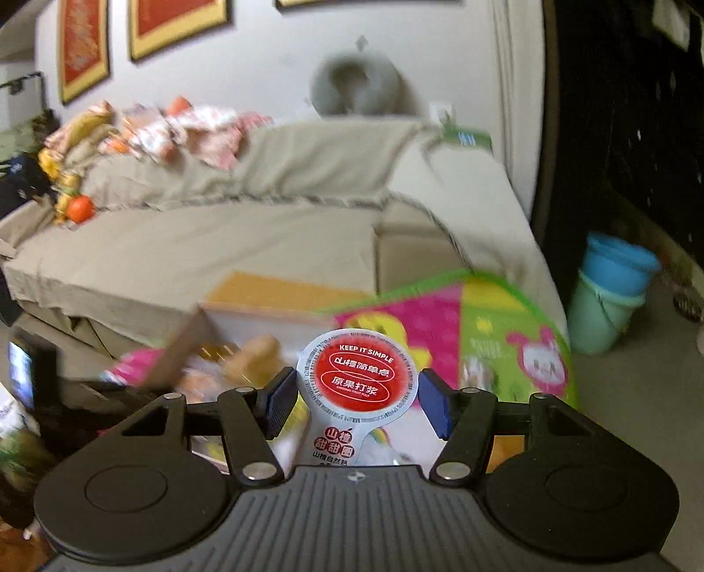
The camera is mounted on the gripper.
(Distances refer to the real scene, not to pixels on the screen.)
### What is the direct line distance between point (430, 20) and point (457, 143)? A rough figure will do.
524 mm

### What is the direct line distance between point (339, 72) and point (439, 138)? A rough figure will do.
456 mm

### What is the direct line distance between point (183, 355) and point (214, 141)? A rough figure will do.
1006 mm

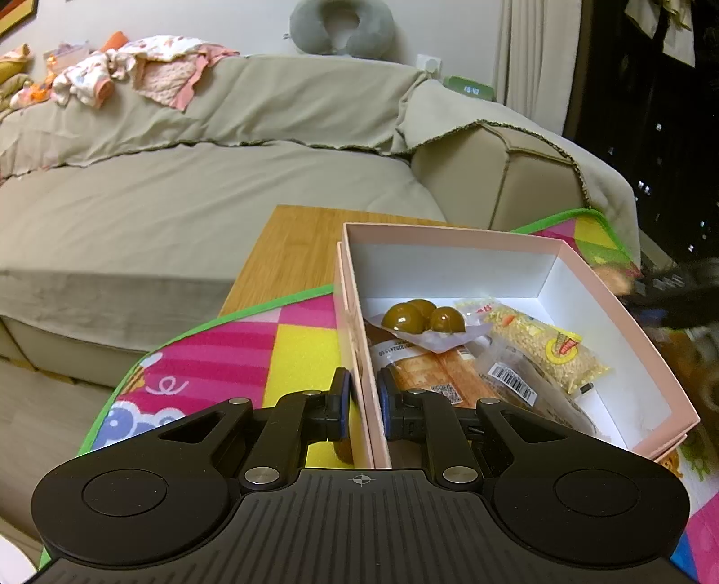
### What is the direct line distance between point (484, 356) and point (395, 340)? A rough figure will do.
53 mm

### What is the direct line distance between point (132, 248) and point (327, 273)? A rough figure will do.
363 mm

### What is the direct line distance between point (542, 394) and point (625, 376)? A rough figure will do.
87 mm

